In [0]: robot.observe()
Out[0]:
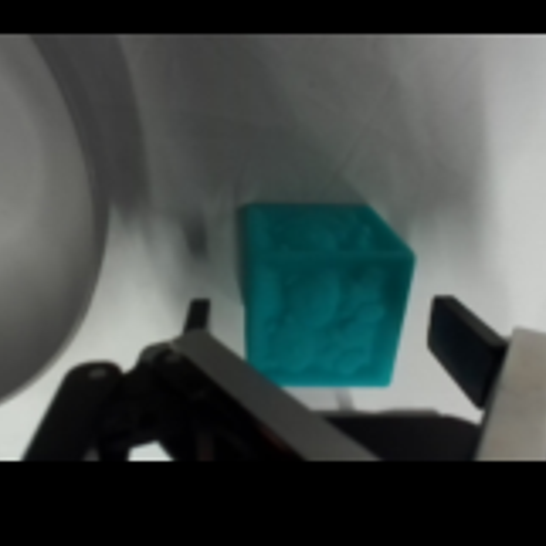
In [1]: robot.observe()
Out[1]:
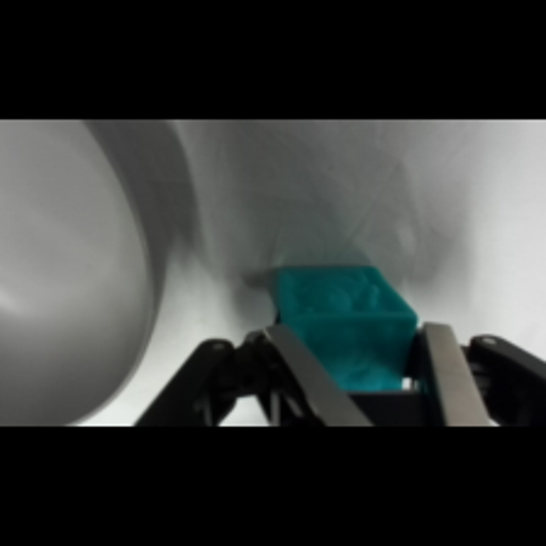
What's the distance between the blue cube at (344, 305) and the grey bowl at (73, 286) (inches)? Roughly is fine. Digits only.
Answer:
6
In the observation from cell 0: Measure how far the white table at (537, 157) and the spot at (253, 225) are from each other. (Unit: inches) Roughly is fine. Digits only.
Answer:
5
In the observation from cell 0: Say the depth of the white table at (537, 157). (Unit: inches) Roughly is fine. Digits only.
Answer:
7
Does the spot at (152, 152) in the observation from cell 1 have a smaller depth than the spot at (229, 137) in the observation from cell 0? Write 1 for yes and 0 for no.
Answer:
1
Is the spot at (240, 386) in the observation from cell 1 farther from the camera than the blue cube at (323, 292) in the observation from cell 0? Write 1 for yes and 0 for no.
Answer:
0
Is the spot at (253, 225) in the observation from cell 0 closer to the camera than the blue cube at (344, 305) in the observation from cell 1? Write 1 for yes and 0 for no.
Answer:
0
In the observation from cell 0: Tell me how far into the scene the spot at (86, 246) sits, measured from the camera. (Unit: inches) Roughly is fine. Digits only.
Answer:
6
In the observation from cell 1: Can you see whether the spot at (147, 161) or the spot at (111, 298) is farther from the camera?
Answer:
spot at (111, 298)
